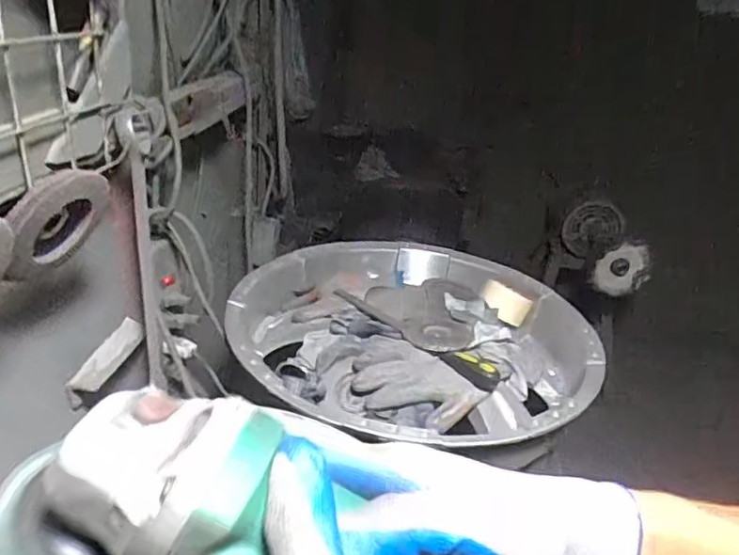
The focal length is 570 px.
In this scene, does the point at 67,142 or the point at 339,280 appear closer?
the point at 67,142

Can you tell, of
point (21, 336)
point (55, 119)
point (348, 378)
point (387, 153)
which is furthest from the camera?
point (387, 153)

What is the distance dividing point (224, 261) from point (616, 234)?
4.406 ft

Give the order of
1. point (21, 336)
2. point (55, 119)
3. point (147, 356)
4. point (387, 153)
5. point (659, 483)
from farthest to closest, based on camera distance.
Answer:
point (387, 153)
point (659, 483)
point (147, 356)
point (21, 336)
point (55, 119)

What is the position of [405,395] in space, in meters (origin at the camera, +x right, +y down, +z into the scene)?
(0.044, 0.144, 0.697)

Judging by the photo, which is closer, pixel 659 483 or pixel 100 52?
pixel 100 52

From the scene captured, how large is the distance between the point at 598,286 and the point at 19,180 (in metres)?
1.66

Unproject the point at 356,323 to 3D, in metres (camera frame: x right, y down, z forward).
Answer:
(-0.019, 0.066, 0.835)

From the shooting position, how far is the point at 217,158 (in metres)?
1.09

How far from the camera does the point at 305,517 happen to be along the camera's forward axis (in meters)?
0.22

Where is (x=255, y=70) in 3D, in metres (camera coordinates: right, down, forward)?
(-0.220, -0.400, 1.104)

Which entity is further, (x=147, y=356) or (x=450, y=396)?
(x=450, y=396)

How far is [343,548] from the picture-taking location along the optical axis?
225 mm

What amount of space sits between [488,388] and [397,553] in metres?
0.53

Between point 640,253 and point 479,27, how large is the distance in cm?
151.0

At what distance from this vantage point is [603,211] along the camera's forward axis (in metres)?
1.88

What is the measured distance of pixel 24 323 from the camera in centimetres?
49.9

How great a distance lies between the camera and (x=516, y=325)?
94.4 cm

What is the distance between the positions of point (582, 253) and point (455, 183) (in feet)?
1.71

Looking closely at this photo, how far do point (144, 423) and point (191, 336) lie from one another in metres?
0.61

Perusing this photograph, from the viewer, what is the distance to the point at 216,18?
37.36 inches

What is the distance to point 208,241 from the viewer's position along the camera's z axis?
122.3 centimetres

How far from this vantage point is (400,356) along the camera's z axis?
72.7 centimetres
